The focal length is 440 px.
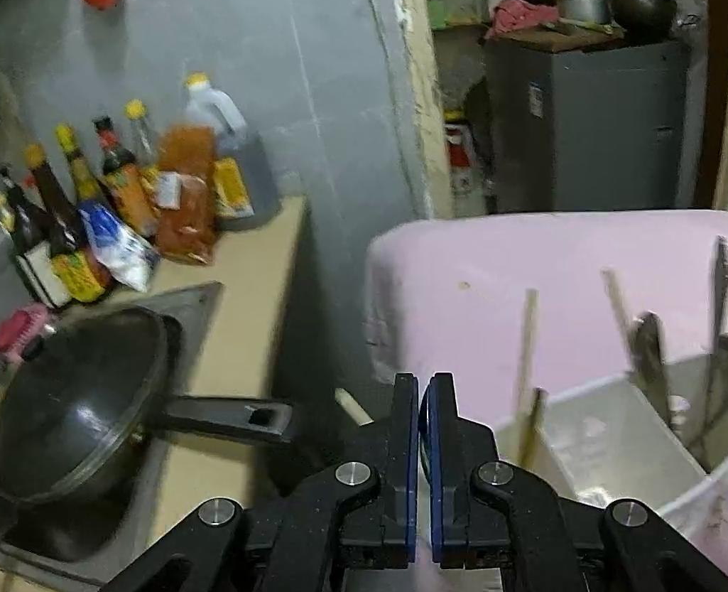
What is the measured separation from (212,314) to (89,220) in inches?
9.92

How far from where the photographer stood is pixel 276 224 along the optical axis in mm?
666

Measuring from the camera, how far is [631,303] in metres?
0.364

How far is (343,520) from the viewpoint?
0.071m

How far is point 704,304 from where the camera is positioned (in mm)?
335

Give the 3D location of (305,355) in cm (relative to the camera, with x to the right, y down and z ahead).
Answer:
(-13.0, 13.2, 96.0)

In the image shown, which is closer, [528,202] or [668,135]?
[668,135]

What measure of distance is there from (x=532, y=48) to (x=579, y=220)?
76.7 centimetres

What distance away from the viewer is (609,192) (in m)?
1.123

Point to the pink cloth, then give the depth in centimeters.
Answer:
(557, 259), 43.4 centimeters

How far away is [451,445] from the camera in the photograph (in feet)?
0.293

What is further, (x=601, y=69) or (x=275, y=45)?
(x=601, y=69)

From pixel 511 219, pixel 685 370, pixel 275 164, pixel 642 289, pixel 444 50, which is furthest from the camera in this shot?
pixel 444 50

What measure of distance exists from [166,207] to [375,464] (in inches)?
24.29

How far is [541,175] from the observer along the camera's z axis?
3.883ft

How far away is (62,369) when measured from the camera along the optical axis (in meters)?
0.408

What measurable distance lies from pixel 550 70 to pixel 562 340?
877 millimetres

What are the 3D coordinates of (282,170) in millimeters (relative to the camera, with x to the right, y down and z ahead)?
(-141, -210, 710)
